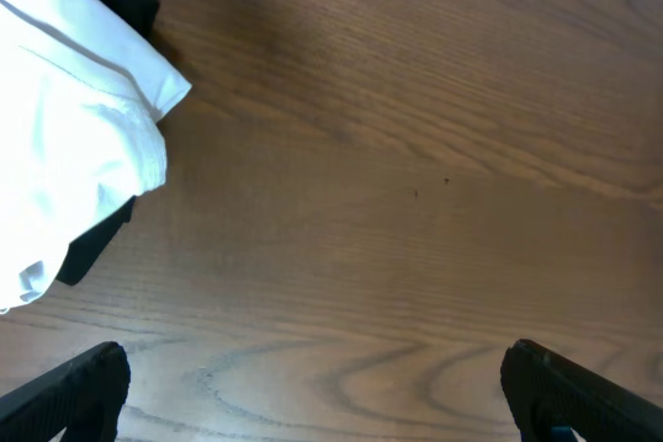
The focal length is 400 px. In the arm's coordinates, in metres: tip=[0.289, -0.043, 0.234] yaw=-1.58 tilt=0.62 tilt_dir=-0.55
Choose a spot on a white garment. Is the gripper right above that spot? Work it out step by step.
White garment: at (41, 140)
Going straight down, the gripper lands at: (211, 278)
Gap right in the picture ≈ -0.100 m
Gap up in the picture ≈ 0.082 m
Picture right, in the arm's axes = (cos(yaw), sin(yaw)) = (cos(-1.58), sin(-1.58)) = (-0.009, -1.000)
Picture up, in the arm's axes = (-sin(yaw), cos(yaw)) = (1.000, -0.009)
Move = gap right × picture right + gap up × picture up = -0.100 × (-0.009, -1.000) + 0.082 × (1.000, -0.009) = (0.083, 0.099) m
New position = tip + move = (0.289, -0.043) + (0.083, 0.099) = (0.372, 0.056) m
Length of the move = √(0.083² + 0.099²) = 0.129 m
Lined up (within 0.02 m)? 0.129 ≥ 0.02, so no
